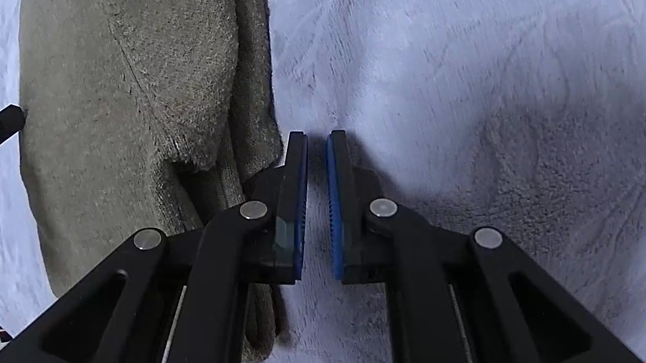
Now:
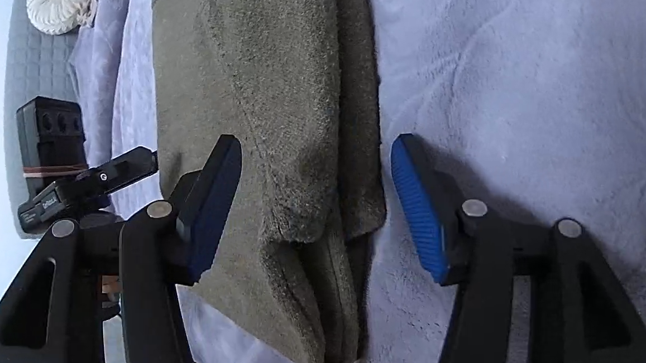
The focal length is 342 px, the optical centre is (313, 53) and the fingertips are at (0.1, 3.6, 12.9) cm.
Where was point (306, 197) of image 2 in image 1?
[201, 111]
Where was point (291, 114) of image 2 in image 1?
[177, 42]
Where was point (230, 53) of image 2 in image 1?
out of view
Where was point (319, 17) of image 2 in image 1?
out of view
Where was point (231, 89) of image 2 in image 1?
[110, 30]
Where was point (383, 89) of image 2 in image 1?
[274, 18]
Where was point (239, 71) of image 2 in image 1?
[122, 8]
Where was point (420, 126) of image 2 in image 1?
[320, 36]
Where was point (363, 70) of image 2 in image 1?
out of view
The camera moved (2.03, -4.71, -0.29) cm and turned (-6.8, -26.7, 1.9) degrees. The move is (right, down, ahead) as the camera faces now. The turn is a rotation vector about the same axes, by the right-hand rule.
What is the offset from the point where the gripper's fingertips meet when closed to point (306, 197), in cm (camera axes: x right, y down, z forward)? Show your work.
Same point in image 1: (201, 111)
Lens distortion: small
Corrected for the turn = (201, 111) rotated by (6.8, 26.7, -1.9) degrees = (366, 69)
Disparity in y = 69 - 197 = -128 px
Pixels from centre = 69 - 53 = 16 px
Depth = (focal length * move down - pixels from centre * move ahead) / disparity = (342 * (-4.71) - 16 * (-0.29)) / (-128) = (-1610.82 - (-4.64)) / (-128) = -1606.18 / (-128) = 12.5 cm
Right of the camera: about -0.3 cm
Down from the camera: about 5.6 cm
Offset = (right, down, depth) - fingertips = (-0.3, 5.6, 12.5) - (0.1, 3.6, 12.9) = (-0.4, 2.0, -0.4) cm
Between the fingers? no
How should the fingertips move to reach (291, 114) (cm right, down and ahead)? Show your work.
Same point in image 1: (177, 42)
Lens distortion: small
Corrected for the turn = (177, 42) rotated by (6.8, 26.7, -1.9) degrees = (342, 4)
Disparity in y = 4 - 114 = -110 px
Pixels from centre = 4 - 53 = -49 px
Depth = (focal length * move down - pixels from centre * move ahead) / disparity = (342 * (-4.71) - (-49) * (-0.29)) / (-110) = (-1610.82 - 14.21) / (-110) = -1625.03 / (-110) = 14.8 cm
Right of the camera = (x - centre x) * depth / focal length = (291 - 313) * 14.8 / 342 = -1.0 cm
Down from the camera = (y - centre y) * depth / focal length = (114 - 53) * 14.8 / 342 = 2.6 cm
Offset = (right, down, depth) - fingertips = (-1.0, 2.6, 14.8) - (0.1, 3.6, 12.9) = (-1.1, -1.0, 1.9) cm
Between the fingers? no
